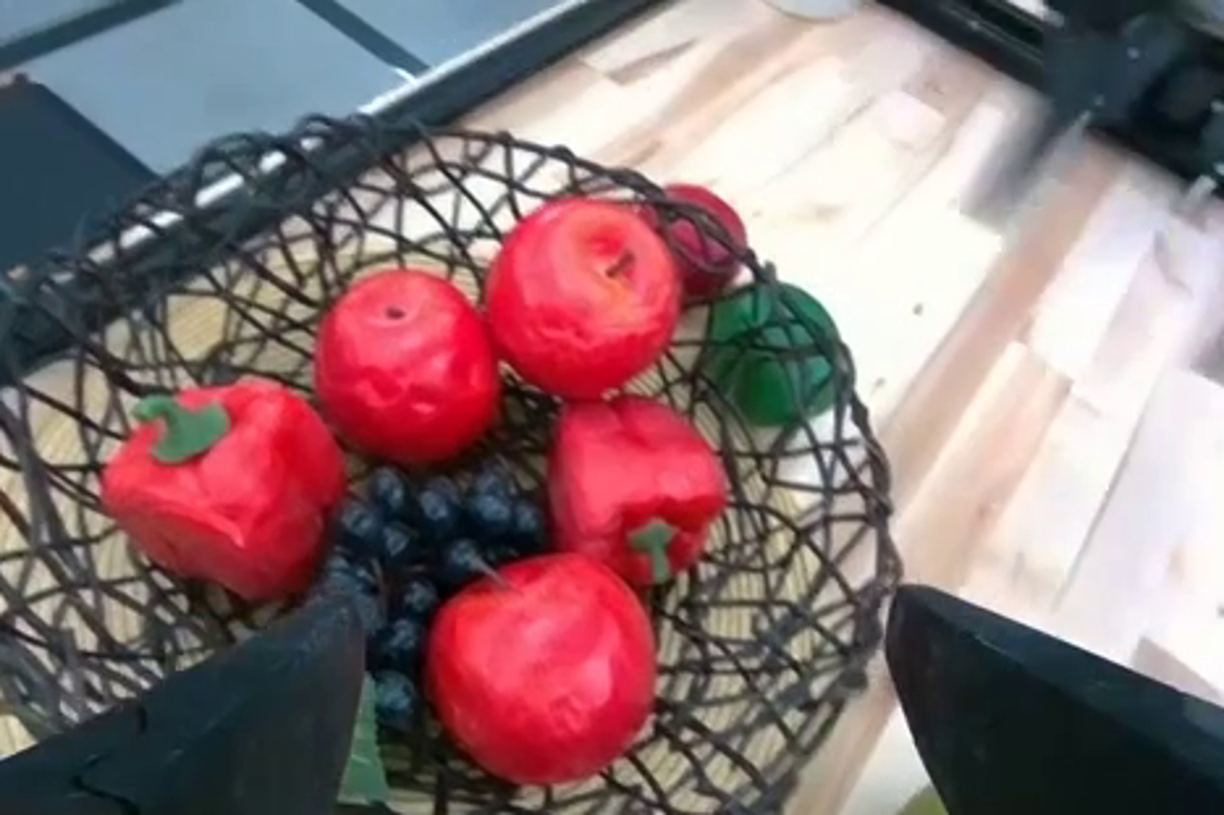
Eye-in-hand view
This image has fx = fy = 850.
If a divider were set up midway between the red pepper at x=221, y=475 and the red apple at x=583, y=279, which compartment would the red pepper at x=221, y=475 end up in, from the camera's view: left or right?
left

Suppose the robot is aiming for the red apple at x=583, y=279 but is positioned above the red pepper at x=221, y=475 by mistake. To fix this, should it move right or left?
right

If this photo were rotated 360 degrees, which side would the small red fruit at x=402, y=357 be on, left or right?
left

